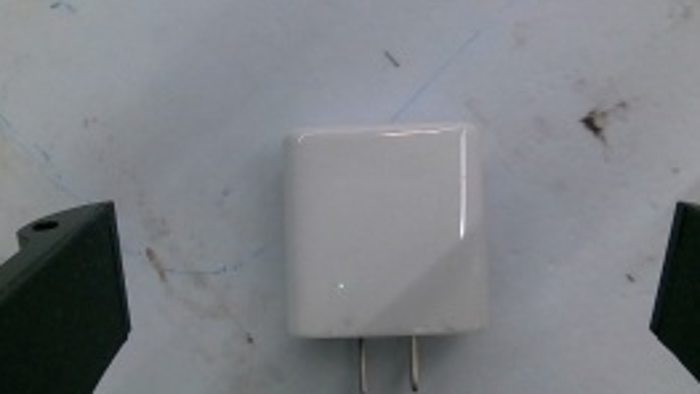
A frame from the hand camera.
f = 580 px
What gripper opening do I need for the glossy white plastic charger block seen at (387,235) in cm? Tell me briefly. Approximately 4.4 cm.
